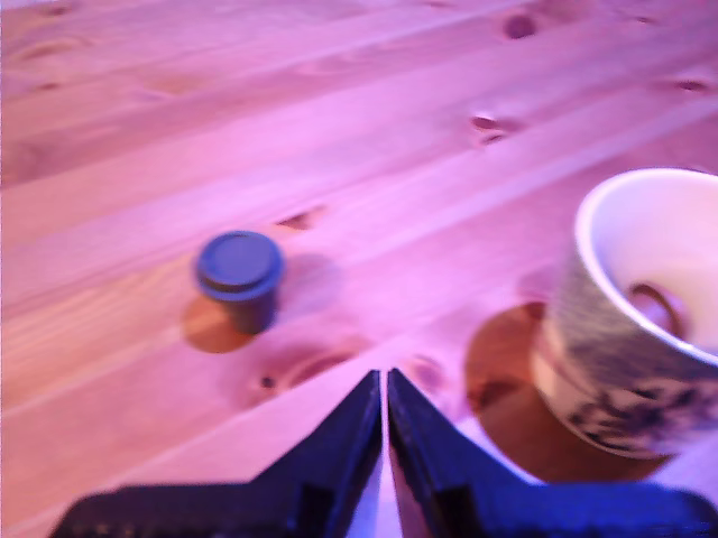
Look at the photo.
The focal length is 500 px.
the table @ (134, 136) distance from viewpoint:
31.4 centimetres.
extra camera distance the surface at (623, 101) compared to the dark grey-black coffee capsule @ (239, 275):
15.1 centimetres.
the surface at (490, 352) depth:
22.5 centimetres.
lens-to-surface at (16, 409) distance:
20.4 centimetres.
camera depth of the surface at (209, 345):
22.4 centimetres.
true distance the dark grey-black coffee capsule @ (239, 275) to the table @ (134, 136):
17.2 centimetres.
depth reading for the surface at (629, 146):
31.8 centimetres.
